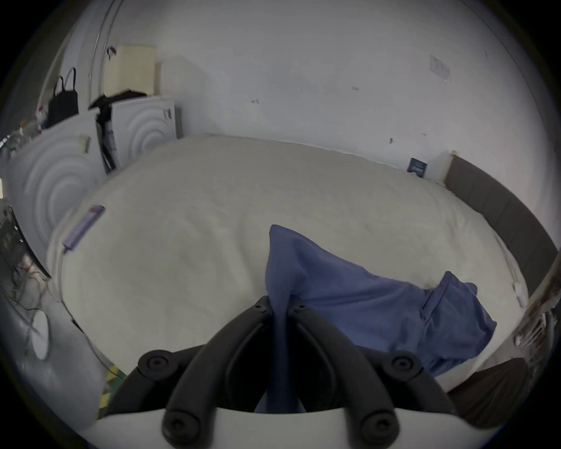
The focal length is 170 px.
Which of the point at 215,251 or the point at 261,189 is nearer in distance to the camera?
the point at 215,251

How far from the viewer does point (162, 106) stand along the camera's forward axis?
0.73 metres

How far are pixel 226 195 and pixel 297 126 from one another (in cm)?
89.8

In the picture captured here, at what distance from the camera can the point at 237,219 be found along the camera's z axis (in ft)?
1.03

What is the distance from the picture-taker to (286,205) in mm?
366

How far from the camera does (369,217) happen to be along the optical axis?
0.36 metres

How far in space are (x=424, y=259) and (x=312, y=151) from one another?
745mm

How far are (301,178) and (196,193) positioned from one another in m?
0.31

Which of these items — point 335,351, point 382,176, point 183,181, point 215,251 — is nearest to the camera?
point 335,351

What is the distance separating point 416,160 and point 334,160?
0.86 m

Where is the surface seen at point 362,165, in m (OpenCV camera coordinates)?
(0.421, -0.311, 0.755)

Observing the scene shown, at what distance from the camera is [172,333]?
146 mm

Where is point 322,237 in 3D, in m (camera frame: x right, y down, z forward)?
(0.075, 0.023, 0.294)

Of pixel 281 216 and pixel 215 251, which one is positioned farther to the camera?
pixel 281 216

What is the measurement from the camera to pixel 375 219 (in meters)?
0.36

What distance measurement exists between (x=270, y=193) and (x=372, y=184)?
391mm

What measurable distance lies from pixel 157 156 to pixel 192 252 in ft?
2.45

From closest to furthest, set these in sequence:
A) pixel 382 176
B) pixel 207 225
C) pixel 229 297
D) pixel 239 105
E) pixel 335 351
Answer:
1. pixel 335 351
2. pixel 229 297
3. pixel 207 225
4. pixel 382 176
5. pixel 239 105

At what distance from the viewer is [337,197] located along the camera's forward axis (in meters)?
0.42

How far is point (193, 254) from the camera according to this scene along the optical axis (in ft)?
0.79

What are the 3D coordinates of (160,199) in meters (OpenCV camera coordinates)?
(-0.311, -0.067, 0.352)

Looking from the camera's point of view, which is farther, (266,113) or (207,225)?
(266,113)

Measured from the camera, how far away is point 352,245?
28.4cm
